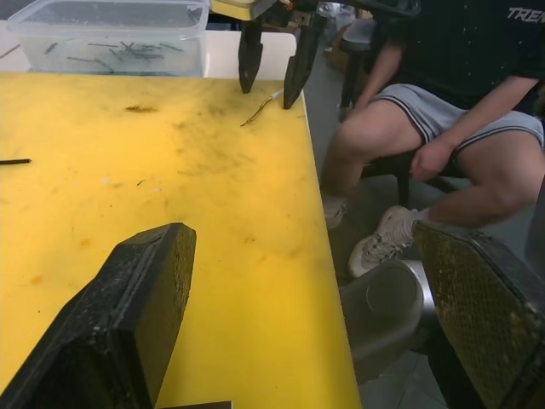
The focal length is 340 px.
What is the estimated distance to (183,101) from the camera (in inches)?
13.05

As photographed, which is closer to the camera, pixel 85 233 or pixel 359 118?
pixel 85 233

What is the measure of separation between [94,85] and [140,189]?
0.191m

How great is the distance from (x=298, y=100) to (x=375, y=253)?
699 millimetres

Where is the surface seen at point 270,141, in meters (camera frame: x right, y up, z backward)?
(-0.004, 0.056, -0.288)

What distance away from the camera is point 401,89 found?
0.933m

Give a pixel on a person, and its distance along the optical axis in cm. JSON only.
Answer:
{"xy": [442, 128], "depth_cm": 93.3}

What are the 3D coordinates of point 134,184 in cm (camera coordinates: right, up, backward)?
(-10.0, 1.5, -23.8)

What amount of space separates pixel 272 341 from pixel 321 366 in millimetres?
26

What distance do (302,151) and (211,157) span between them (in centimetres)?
7.5

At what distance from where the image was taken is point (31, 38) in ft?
1.255

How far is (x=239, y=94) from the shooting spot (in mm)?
347

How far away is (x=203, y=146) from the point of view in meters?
0.278

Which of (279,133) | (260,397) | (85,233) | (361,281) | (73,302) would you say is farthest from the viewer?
(361,281)

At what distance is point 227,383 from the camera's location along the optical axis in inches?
5.80

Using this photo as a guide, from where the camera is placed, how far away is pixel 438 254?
0.290ft

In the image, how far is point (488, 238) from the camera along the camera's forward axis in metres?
0.077

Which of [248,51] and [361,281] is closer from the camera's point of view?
[248,51]
